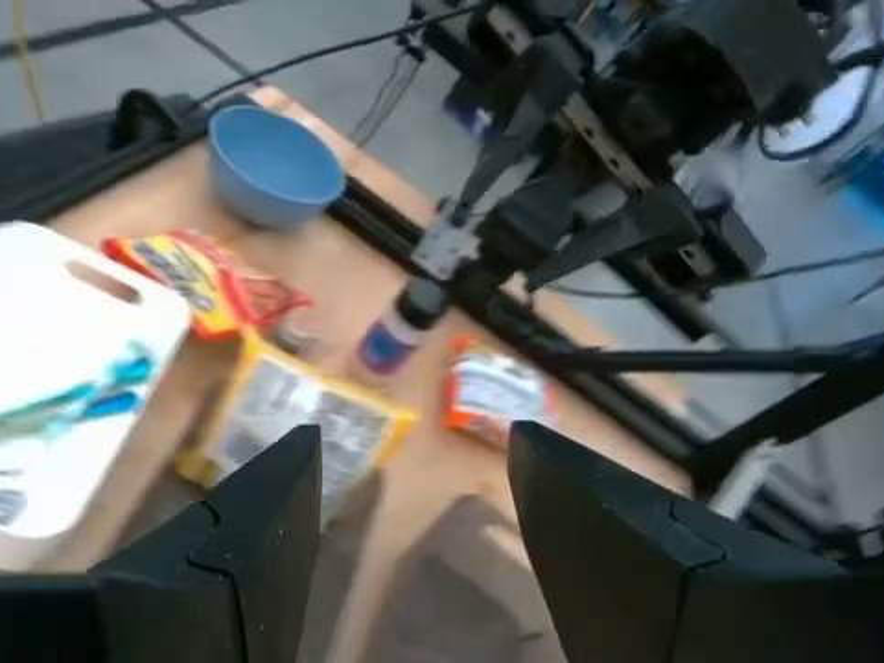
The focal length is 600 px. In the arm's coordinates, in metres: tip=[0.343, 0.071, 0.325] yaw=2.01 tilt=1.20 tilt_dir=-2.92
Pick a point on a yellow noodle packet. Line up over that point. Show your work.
Yellow noodle packet: at (280, 395)
Going straight down, the gripper lands: below the picture
Gap right in the picture ≈ 0.042 m
Gap up in the picture ≈ 0.176 m
Picture right, in the arm's axes = (cos(yaw), sin(yaw)) = (cos(2.01), sin(2.01)) = (-0.425, 0.905)
Picture up, in the arm's axes = (-sin(yaw), cos(yaw)) = (-0.905, -0.425)
Move = gap right × picture right + gap up × picture up = 0.042 × (-0.425, 0.905) + 0.176 × (-0.905, -0.425) = (-0.177, -0.037) m
Target = tip + move = (0.343, 0.071) + (-0.177, -0.037) = (0.166, 0.034) m
Distance to move = √((-0.177)² + (-0.037)²) = 0.181 m
Lined up already (within 0.02 m)? 0.181 ≥ 0.02, so no
